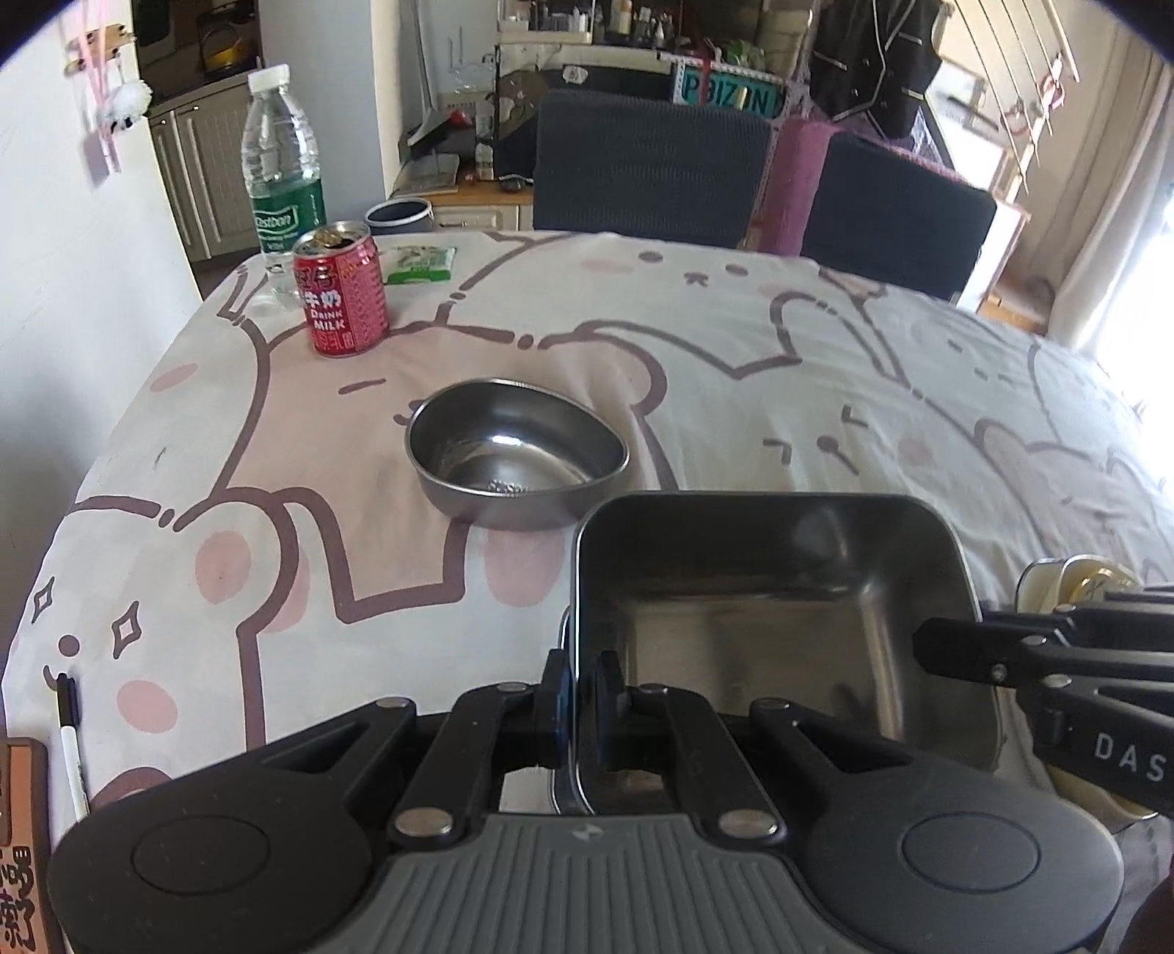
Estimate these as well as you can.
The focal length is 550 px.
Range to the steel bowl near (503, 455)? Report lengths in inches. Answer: From where the picture was taken, the steel bowl near (503, 455) is about 12.7in away.
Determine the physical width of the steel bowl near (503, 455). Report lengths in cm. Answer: The physical width of the steel bowl near (503, 455) comes out to 11.6cm.
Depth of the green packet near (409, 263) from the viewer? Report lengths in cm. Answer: The distance from the camera to the green packet near (409, 263) is 45.6cm.
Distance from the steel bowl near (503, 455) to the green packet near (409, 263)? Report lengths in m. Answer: Straight-line distance, the green packet near (409, 263) to the steel bowl near (503, 455): 0.276m.
